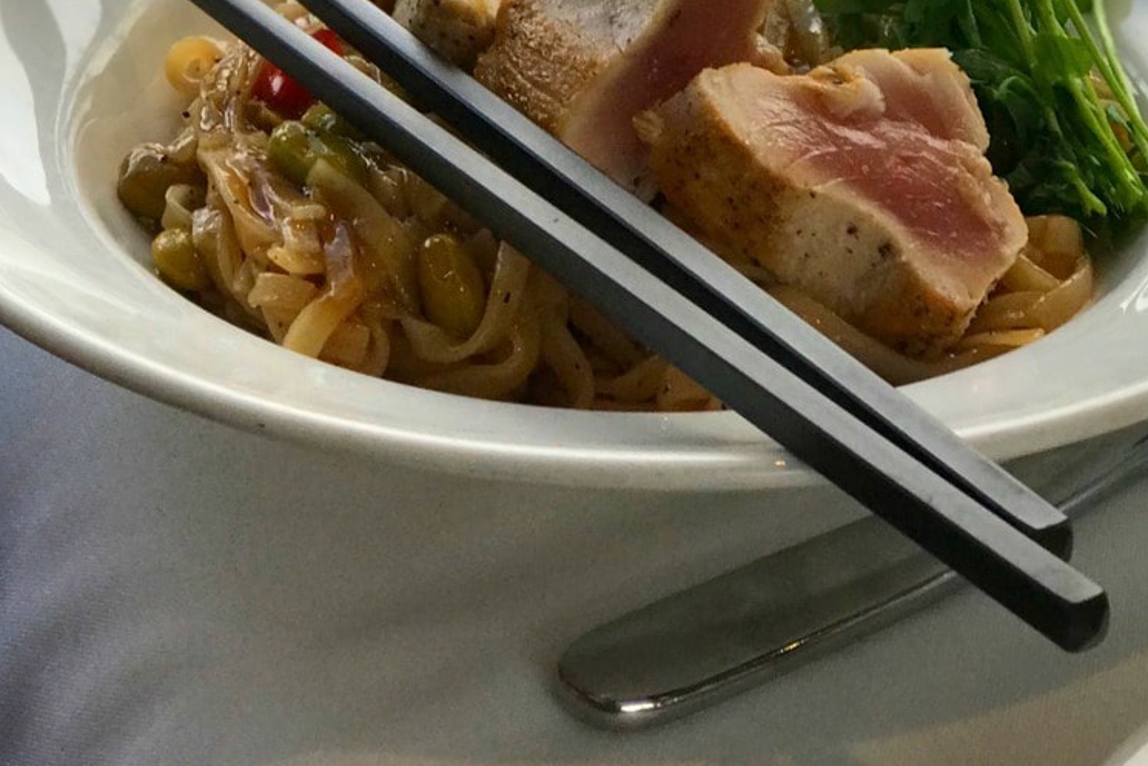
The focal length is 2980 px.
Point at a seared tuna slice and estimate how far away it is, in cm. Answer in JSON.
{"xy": [846, 187], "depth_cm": 47.1}
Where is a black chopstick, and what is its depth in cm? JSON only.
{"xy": [632, 295], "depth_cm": 42.4}
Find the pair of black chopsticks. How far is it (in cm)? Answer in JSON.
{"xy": [614, 247], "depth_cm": 44.7}
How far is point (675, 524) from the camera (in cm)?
46.4
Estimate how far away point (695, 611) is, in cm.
44.1
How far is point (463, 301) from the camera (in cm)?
49.5
